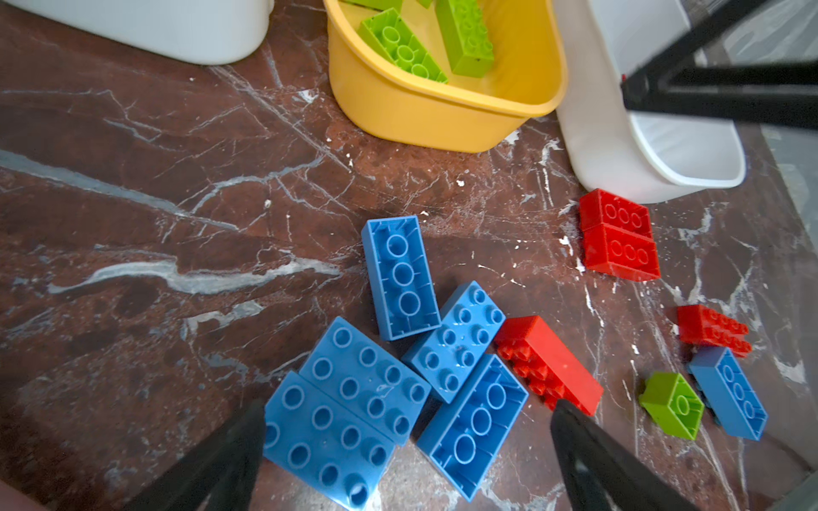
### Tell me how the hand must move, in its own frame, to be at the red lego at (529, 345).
75 mm to the right, then 36 mm down, then 70 mm forward

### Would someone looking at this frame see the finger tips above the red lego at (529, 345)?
no

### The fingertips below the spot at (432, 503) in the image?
no

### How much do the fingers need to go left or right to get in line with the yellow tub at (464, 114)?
37 mm to the right

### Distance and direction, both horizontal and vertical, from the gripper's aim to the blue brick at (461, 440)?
31 mm to the right, then 68 mm down

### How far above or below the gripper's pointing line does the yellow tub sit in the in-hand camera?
80 mm up

